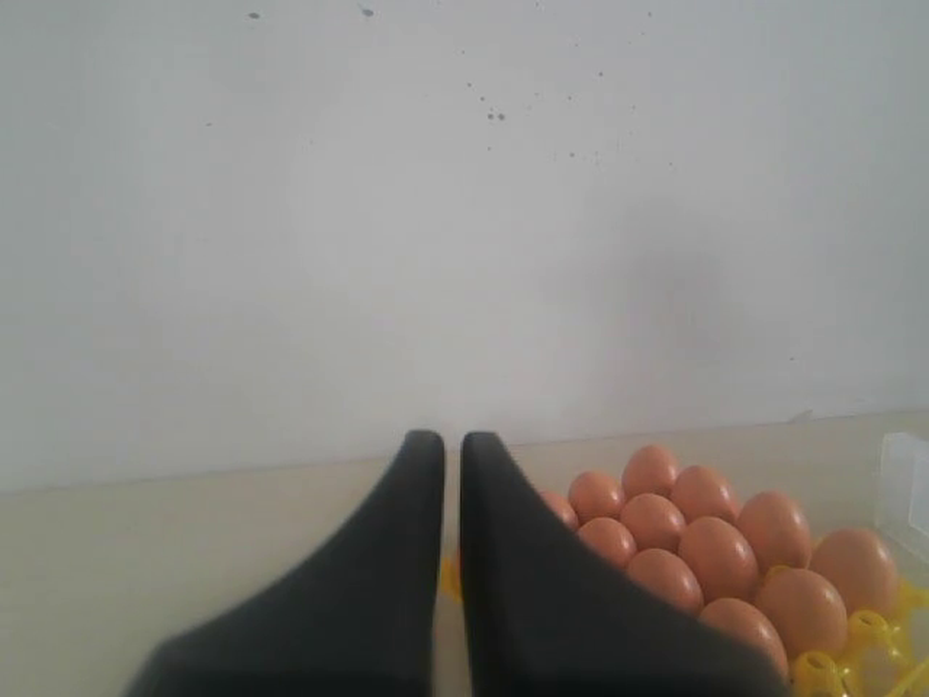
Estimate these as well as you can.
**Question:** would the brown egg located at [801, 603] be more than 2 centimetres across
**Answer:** Yes

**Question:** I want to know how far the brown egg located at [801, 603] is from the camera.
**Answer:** 351 millimetres

